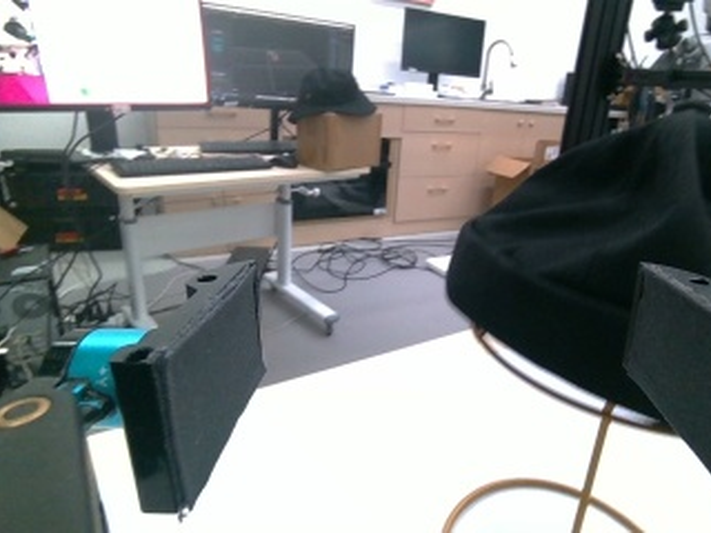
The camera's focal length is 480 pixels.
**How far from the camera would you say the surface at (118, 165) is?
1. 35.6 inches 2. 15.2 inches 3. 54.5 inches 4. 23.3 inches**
3

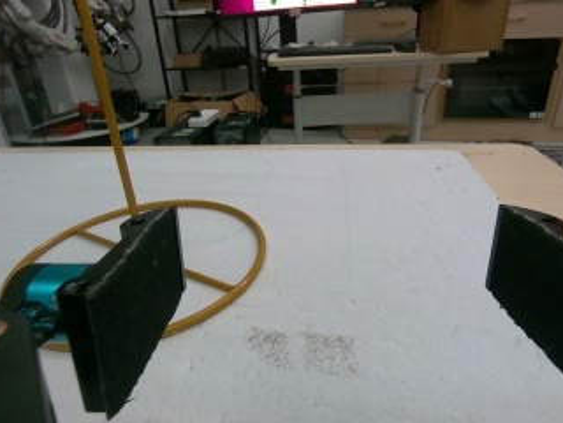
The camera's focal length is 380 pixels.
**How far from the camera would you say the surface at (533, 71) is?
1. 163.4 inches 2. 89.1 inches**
2

